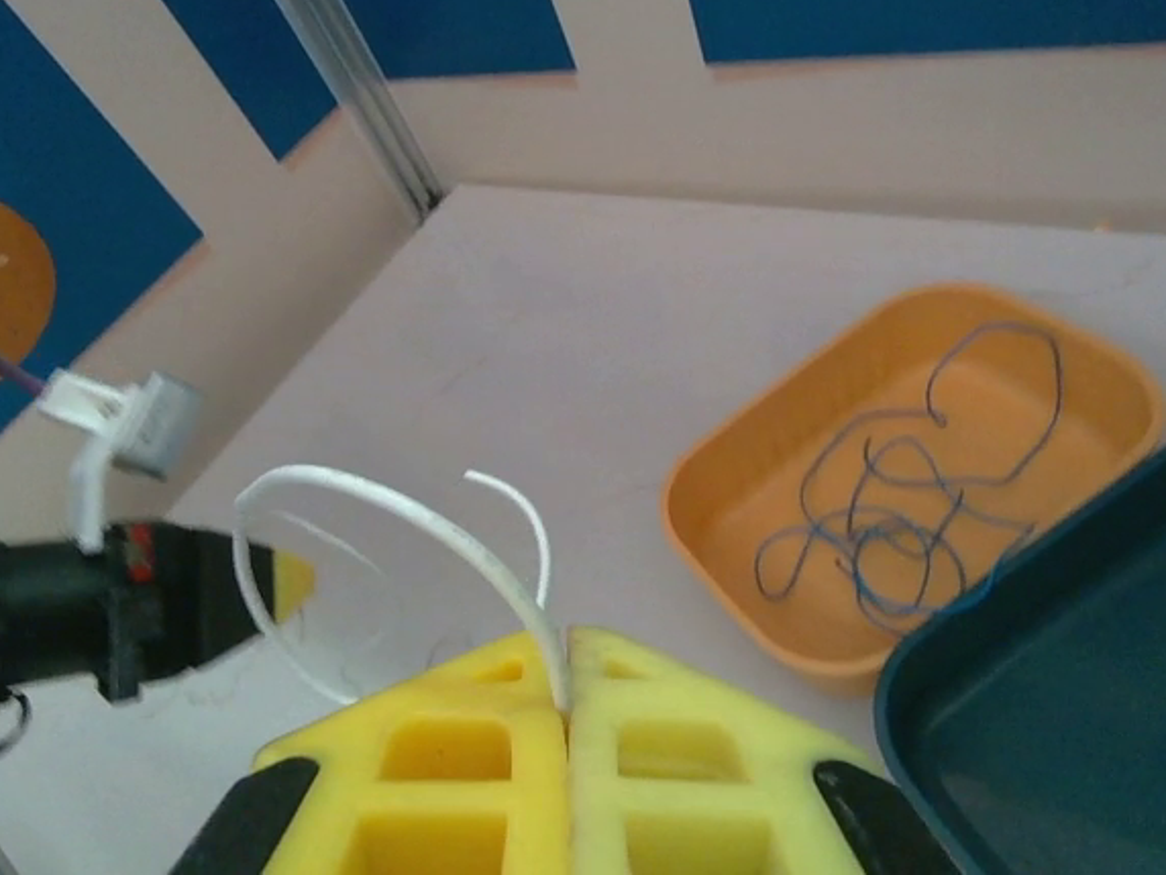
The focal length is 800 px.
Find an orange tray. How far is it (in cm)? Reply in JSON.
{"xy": [722, 529], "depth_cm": 49.2}
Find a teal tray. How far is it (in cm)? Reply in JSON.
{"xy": [1069, 712], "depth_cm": 36.7}
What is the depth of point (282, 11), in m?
0.78
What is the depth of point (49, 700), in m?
0.61
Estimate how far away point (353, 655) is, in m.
0.54
